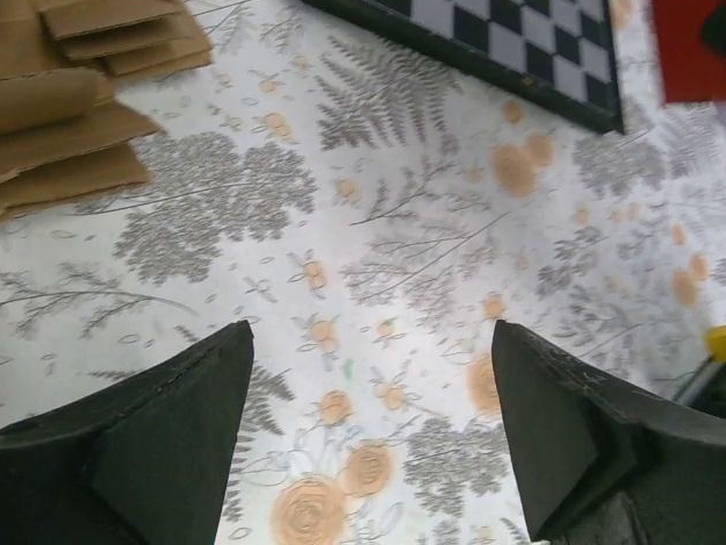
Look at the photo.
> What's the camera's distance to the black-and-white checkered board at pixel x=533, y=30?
16.8 inches
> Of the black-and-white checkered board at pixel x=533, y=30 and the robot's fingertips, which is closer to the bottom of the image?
The robot's fingertips
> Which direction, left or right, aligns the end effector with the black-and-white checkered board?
Right
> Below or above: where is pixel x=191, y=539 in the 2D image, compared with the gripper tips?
Below
